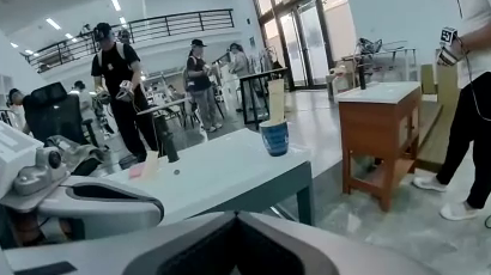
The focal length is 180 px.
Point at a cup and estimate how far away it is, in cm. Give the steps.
Pixel: (273, 133)
Opposite edges: (274, 122), (274, 156)
Apparent size = 156 − 122 = 34 px
Physical size ≈ 9.3 cm
Distance = focal length × physical size ÷ apparent size = 180 × 9.3 ÷ 34 = 49.2 cm
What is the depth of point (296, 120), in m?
2.53
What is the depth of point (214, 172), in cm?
49.8
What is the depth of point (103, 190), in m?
0.15
